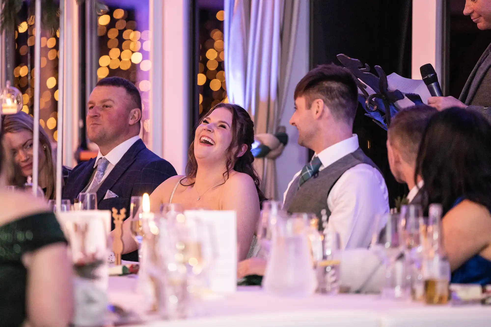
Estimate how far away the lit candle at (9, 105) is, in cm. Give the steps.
Edges: (9, 98), (9, 114)
True size ~ 9.9 cm
Size in pixels = 114 - 98 = 16 px
Focal length ~ 1310 px
Distance from the camera = focal length * true size / size in pixels = 1310 * 9.9 / 16 = 810.6 cm
